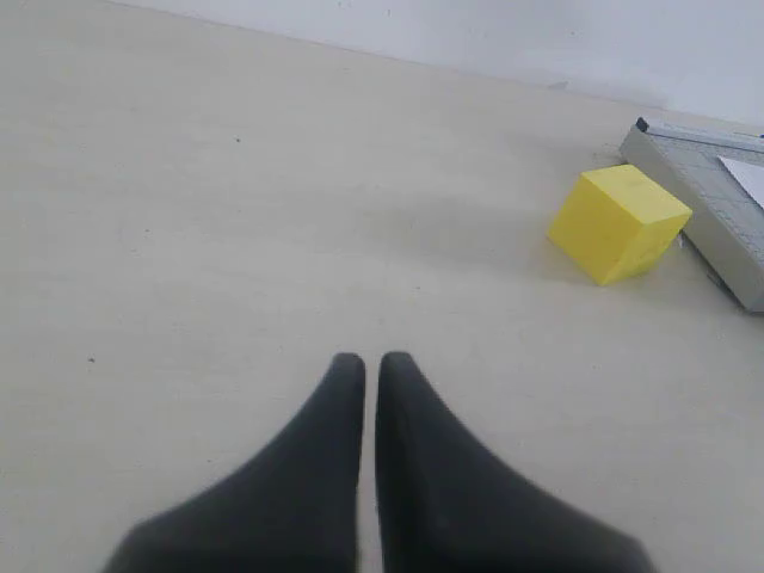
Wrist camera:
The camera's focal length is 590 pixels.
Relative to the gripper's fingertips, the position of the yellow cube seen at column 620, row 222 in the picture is higher.
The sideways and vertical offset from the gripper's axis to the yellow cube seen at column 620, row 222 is 162mm to the right and 45mm down.
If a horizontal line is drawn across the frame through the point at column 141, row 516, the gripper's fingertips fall above it.
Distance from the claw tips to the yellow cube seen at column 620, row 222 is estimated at 331mm.
